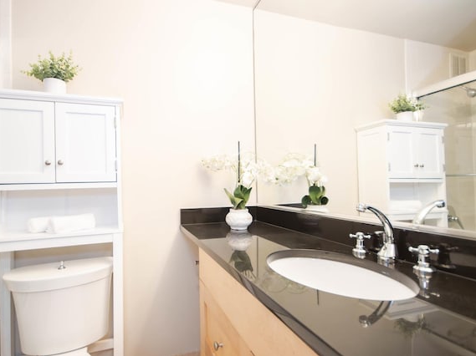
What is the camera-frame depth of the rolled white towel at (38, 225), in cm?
119.1
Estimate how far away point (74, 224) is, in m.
1.205
